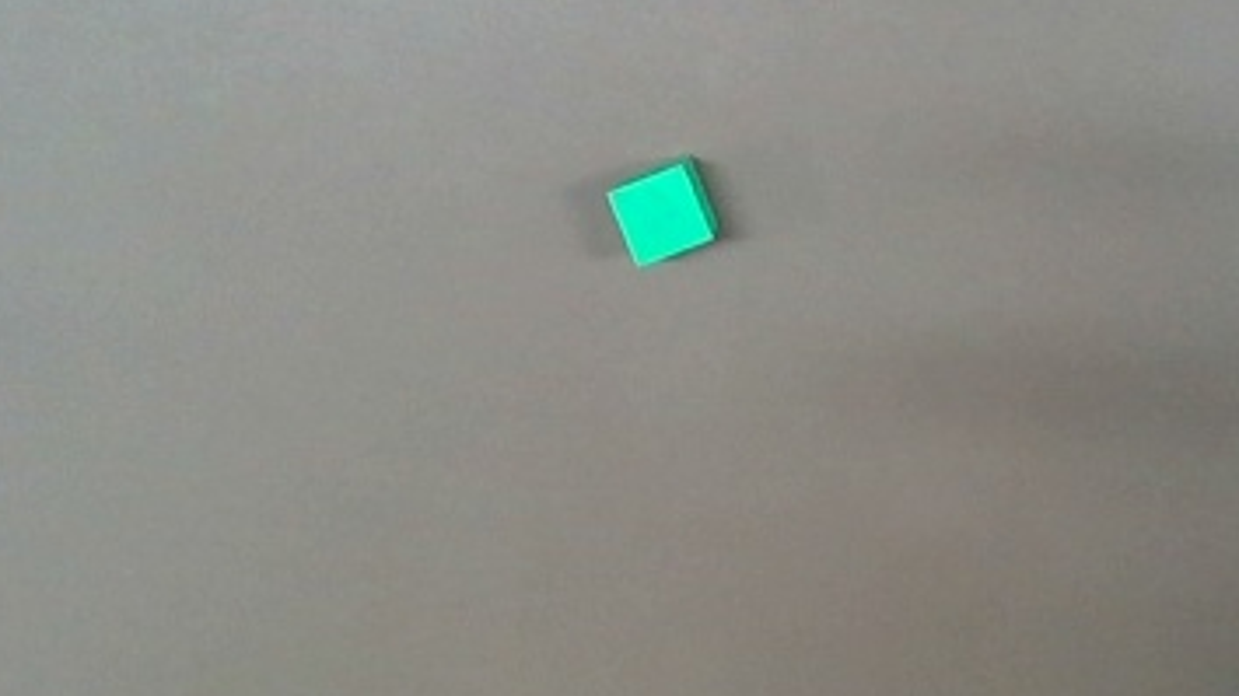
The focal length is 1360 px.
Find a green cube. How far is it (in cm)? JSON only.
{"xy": [663, 211], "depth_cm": 57.9}
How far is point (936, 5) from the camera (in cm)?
58.3
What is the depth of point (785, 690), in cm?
65.6
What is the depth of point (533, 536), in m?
0.64
